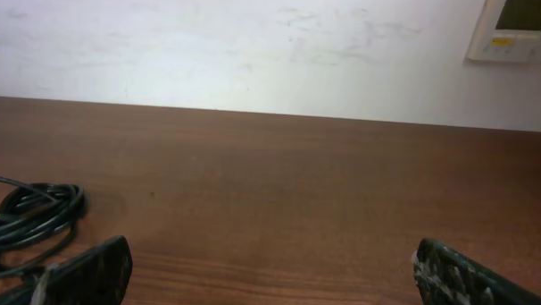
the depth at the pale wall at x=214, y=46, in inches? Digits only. 22.2
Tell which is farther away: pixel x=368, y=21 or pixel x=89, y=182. pixel x=368, y=21
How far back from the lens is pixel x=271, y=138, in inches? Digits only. 20.9
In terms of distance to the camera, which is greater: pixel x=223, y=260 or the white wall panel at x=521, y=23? white wall panel at x=521, y=23
